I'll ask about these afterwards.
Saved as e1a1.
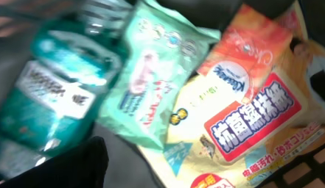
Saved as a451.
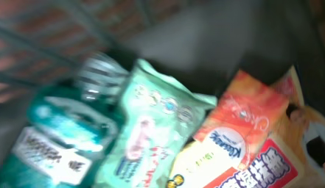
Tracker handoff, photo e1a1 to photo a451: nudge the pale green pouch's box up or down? Down
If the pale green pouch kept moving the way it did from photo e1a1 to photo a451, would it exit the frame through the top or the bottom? The bottom
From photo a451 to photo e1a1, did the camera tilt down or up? Down
